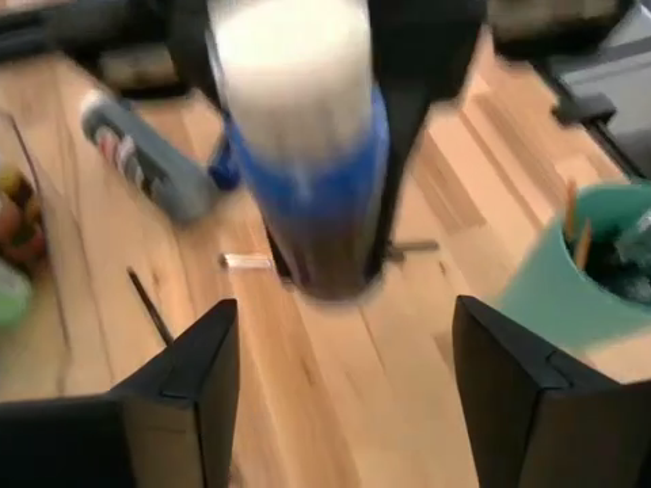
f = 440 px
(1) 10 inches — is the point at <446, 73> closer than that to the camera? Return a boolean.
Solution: True
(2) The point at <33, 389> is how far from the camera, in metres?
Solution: 0.305 metres
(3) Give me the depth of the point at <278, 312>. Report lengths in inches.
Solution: 13.4 inches
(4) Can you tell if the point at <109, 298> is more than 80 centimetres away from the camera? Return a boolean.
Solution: False
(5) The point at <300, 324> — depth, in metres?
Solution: 0.336 metres
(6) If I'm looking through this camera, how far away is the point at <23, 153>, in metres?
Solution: 0.413 metres
